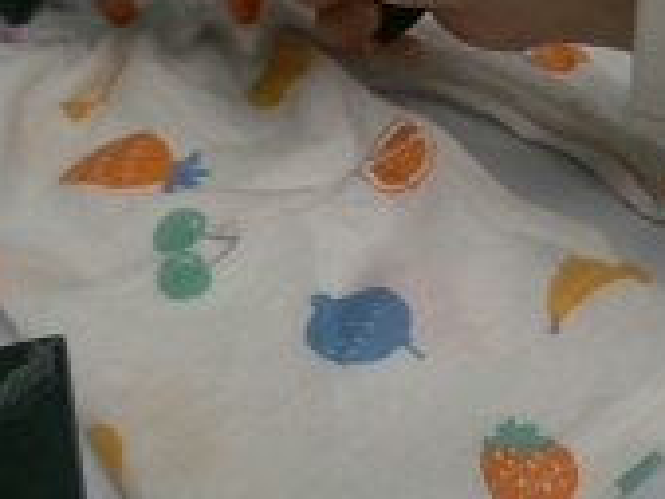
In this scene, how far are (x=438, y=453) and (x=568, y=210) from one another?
4.67 inches

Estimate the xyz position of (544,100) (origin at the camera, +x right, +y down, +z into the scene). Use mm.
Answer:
(80, -56, 317)

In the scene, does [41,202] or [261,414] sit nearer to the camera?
[261,414]

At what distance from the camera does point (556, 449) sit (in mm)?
196

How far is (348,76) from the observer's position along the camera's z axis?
0.307 meters

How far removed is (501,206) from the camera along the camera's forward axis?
0.267 m

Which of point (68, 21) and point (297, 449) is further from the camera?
point (68, 21)

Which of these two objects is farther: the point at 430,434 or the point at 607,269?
the point at 607,269

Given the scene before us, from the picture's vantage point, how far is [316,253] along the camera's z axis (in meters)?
0.244

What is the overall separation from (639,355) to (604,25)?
0.102 metres

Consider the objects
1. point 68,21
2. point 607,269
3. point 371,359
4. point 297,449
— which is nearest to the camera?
point 297,449

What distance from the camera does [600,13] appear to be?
0.835 ft

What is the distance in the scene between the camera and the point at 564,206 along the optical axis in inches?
11.12

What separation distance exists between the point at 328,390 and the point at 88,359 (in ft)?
0.188

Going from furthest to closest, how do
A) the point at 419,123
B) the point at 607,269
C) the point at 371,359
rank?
the point at 419,123 > the point at 607,269 > the point at 371,359

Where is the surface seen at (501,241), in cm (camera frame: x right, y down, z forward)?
(5.1, -0.2, 25.4)

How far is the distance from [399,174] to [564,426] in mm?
100

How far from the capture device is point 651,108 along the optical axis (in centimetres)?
24.7

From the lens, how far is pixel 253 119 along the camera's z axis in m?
0.298

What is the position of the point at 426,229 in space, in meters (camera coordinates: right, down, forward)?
(0.029, -0.006, 0.255)

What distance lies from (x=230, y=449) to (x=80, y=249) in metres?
0.080

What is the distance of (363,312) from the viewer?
228 mm

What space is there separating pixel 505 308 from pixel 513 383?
27mm
